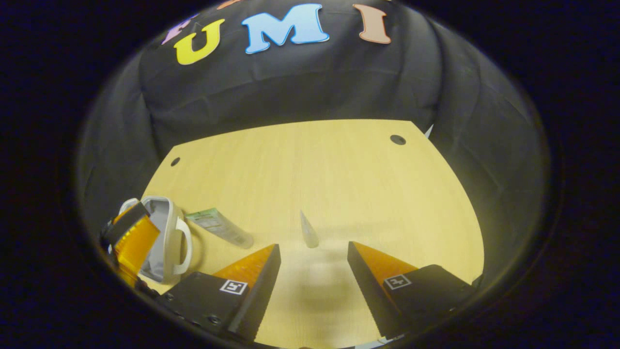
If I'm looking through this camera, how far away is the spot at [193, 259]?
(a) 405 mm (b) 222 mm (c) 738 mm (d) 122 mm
(b)
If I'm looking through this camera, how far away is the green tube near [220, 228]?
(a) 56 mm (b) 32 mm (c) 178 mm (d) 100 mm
(c)
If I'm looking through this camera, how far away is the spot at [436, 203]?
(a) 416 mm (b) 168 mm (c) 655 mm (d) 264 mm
(d)
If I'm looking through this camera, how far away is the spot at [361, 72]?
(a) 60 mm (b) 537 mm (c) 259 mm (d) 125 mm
(b)
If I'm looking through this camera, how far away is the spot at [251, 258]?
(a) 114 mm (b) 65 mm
(a)
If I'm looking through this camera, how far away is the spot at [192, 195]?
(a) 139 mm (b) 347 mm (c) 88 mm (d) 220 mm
(b)
